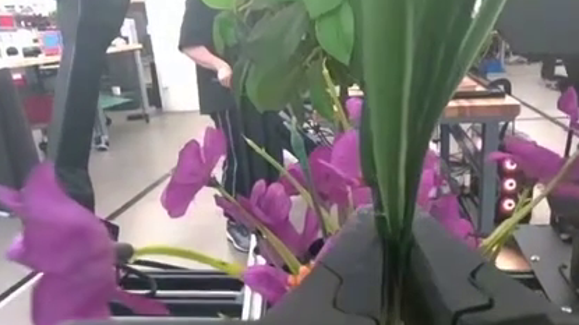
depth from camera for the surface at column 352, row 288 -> 2.6 inches.
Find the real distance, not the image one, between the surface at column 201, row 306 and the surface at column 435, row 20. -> 20.0 inches.
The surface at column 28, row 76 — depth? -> 147.8 inches.
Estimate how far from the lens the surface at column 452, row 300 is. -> 2.4 inches.
